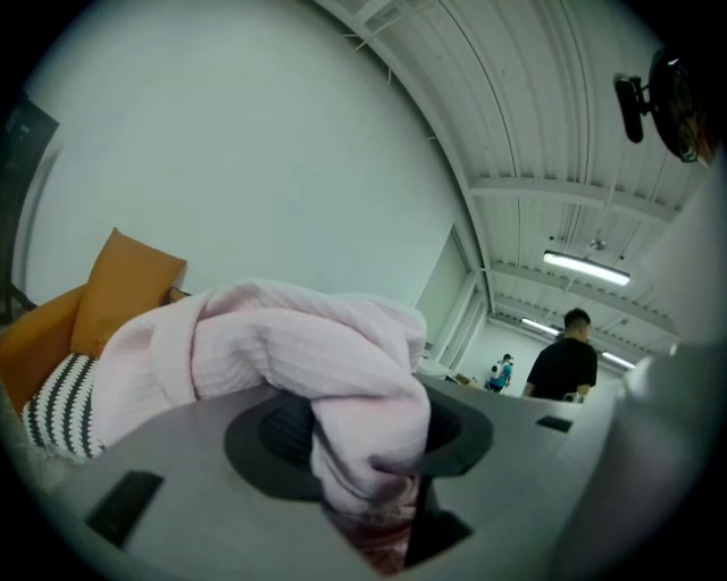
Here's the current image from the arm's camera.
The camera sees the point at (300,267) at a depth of three feet.
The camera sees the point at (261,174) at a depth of two feet.
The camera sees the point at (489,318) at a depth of fourteen feet.
